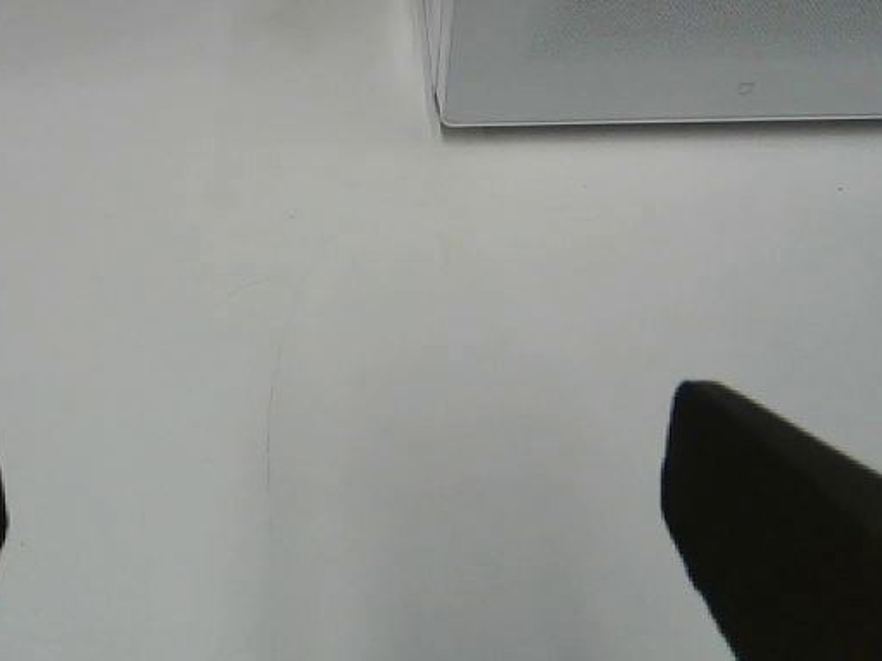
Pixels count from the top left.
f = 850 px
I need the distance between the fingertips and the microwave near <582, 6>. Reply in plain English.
I estimate 16.1 inches.
